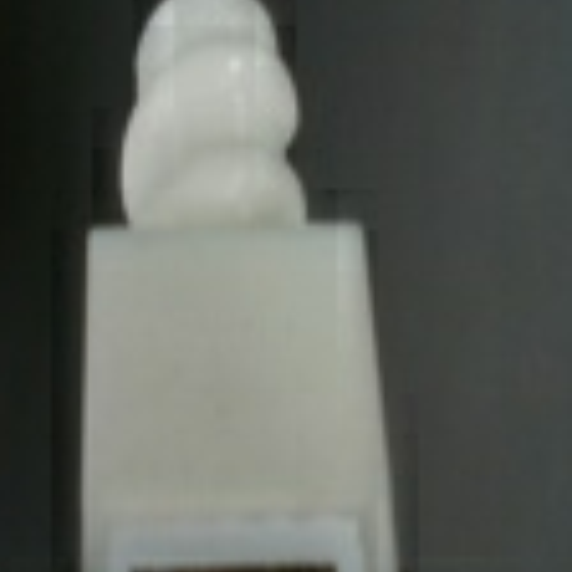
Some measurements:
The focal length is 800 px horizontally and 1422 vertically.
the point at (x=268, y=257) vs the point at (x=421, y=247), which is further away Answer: the point at (x=421, y=247)
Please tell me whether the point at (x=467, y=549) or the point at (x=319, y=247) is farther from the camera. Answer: the point at (x=467, y=549)
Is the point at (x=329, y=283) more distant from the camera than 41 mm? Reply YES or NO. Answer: YES
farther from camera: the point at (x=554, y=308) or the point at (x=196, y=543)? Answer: the point at (x=554, y=308)
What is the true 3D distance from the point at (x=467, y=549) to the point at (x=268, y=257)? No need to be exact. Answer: around 109 mm
